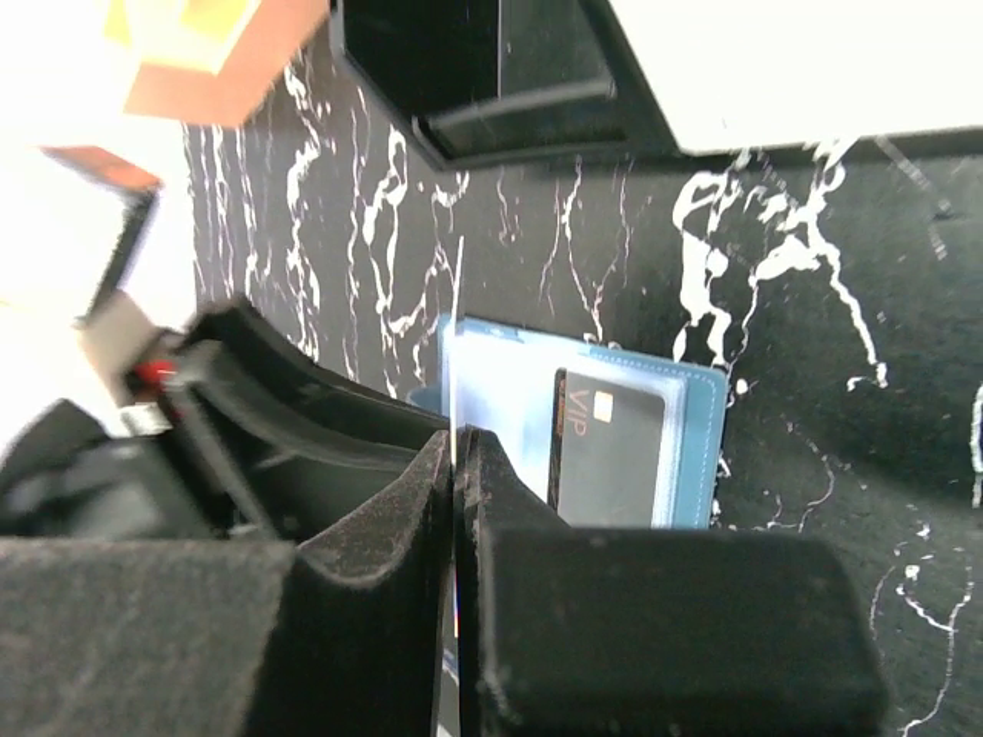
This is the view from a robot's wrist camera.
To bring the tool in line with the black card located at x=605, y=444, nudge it right.
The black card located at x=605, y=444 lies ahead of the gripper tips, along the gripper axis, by 5 centimeters.
